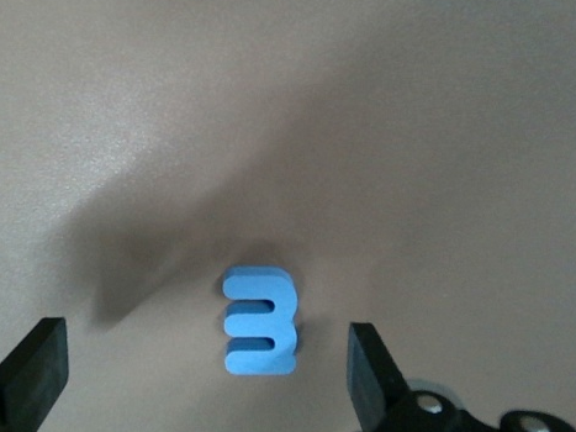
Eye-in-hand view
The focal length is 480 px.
* **fingertips to the blue E-shaped letter at (x=260, y=316) (centimeters; positive means right and down and forward):** 1.8, -1.3, -0.5
